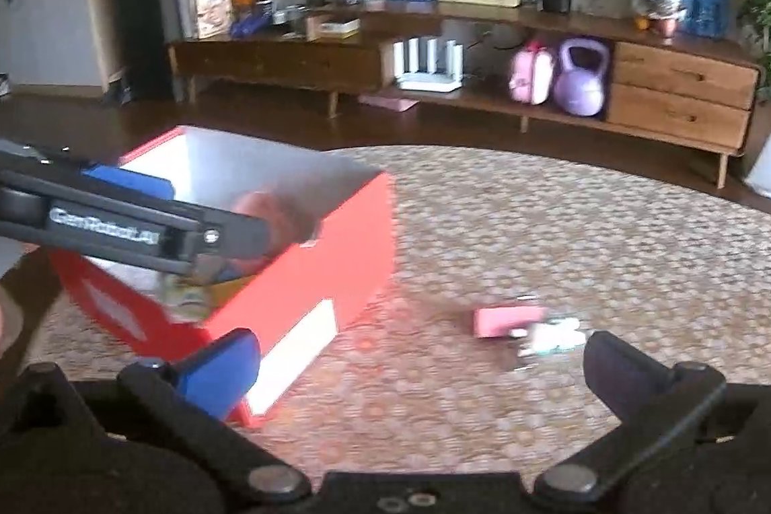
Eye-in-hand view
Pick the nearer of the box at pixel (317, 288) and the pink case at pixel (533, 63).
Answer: box
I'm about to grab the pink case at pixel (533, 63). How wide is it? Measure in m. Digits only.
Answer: 0.148
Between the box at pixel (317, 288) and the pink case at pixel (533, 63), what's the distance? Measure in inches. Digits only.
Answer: 58.0
